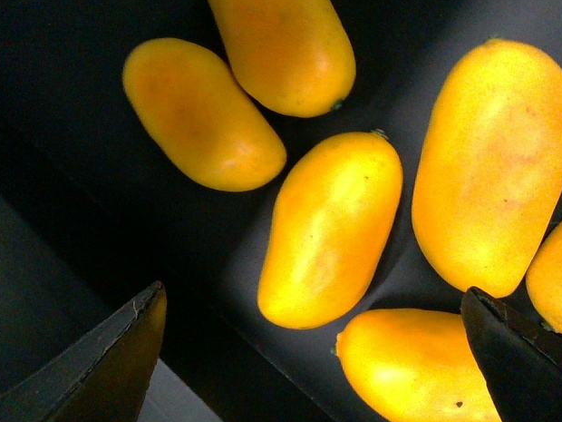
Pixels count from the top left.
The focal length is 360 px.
Q1. Compute the norm of the vector from the mango located at <331, 229> to the surface at <172, 220>. (Unit: metres)
A1. 0.136

Q2. Compute the norm of the vector from the surface at <141, 180> to the surface at <530, 13>. (Unit: metres)
A2. 0.260

Q3. Compute the norm of the vector from the surface at <239, 91> to the surface at <385, 330>. (Unit: metres)
A3. 0.156

Q4. Compute the norm of the vector from the surface at <227, 84> to the surface at <499, 393>. (Unit: metres)
A4. 0.190

